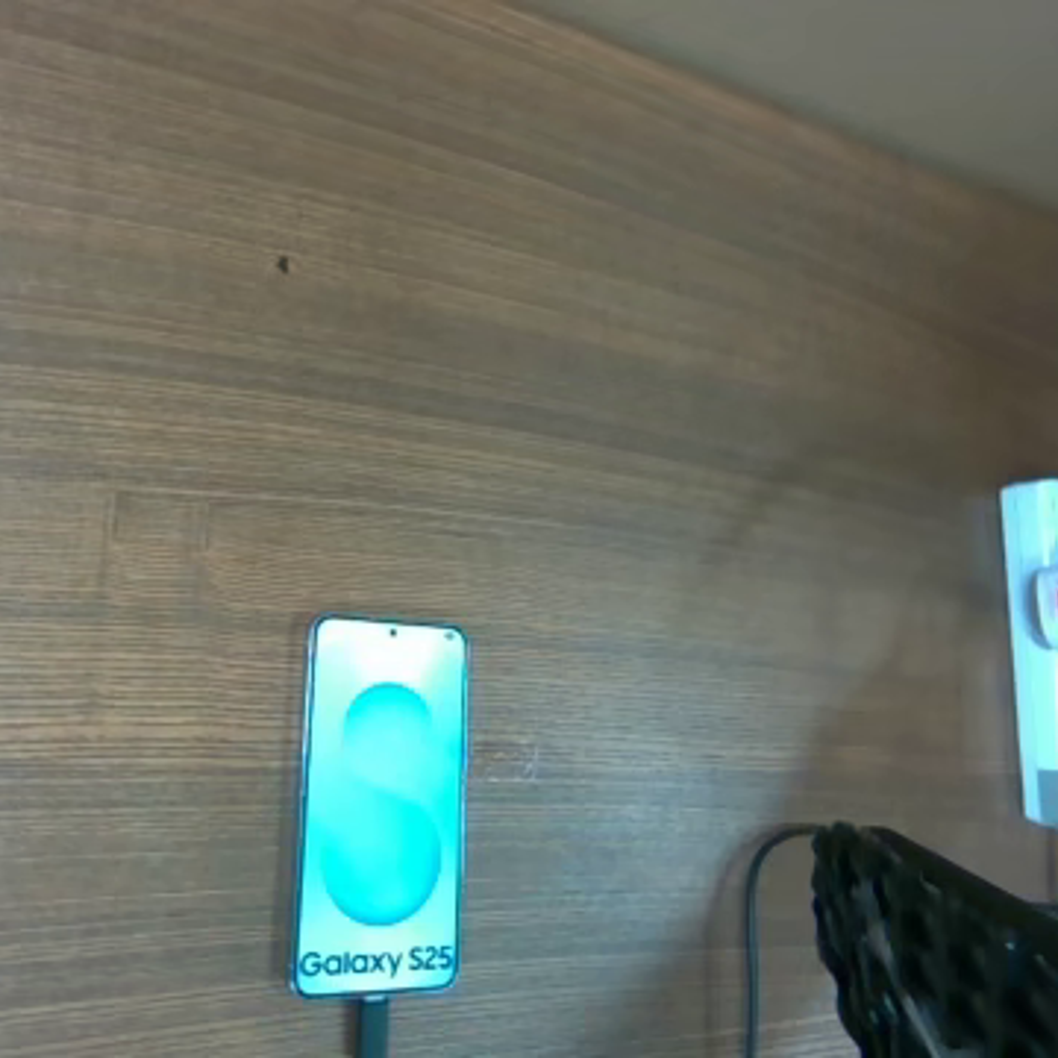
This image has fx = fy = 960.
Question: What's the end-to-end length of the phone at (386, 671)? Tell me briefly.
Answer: 14.2 cm or so.

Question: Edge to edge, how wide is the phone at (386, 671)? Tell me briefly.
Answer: Around 6.8 cm, I'd say.

